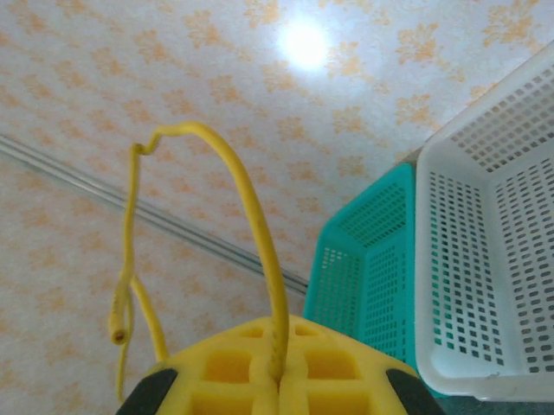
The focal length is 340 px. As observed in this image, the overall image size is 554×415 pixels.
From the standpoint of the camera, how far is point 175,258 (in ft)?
2.703

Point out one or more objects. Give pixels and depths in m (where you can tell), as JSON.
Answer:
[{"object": "yellow cable", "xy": [251, 207]}, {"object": "teal basket", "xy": [363, 259], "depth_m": 0.692}, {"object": "white basket", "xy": [493, 242], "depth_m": 0.433}]

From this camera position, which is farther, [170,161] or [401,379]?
[170,161]

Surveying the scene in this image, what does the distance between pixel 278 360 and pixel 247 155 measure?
0.575m

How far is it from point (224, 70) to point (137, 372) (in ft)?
1.985

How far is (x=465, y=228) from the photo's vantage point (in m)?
0.438

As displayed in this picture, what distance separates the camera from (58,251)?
716mm

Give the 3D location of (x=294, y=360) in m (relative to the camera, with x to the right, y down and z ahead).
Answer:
(0.003, 0.031, 0.068)

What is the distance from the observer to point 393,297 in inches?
22.24

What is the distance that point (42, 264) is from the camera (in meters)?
0.690

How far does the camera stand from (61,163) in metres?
0.776

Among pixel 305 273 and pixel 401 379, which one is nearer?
pixel 401 379

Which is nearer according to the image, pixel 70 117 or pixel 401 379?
pixel 401 379

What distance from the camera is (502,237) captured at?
43.0 centimetres

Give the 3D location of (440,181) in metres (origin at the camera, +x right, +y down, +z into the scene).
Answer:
(0.226, -0.033, 0.476)

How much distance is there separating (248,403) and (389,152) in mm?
535

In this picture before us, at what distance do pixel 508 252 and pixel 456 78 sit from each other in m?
0.229

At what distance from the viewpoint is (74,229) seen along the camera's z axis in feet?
2.458
